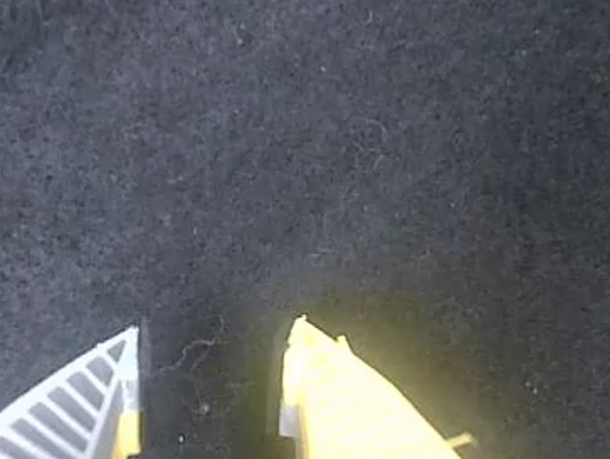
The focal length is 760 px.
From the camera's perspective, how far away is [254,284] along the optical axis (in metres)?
0.137

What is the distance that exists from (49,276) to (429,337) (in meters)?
0.069

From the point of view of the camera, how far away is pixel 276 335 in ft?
0.450

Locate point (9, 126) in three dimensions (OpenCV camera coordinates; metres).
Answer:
(-0.051, -0.018, 0.127)

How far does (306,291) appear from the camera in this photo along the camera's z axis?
0.449 feet

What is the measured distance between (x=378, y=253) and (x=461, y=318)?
0.019 metres

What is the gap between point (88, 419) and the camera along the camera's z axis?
102mm

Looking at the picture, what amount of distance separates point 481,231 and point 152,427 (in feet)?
0.227

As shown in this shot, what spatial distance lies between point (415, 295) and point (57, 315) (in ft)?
0.210

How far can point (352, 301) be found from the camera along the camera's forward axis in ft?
0.451

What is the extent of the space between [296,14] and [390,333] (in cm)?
5.9

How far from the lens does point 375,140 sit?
139 mm

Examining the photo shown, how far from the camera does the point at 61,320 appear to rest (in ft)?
0.436

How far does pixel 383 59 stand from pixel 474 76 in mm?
17

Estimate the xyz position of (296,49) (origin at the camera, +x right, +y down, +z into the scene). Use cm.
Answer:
(-0.2, -3.1, 13.5)

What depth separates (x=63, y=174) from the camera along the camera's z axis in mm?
130

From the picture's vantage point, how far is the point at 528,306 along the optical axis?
143 millimetres

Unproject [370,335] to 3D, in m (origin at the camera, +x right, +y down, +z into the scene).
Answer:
(0.012, 0.019, 0.138)
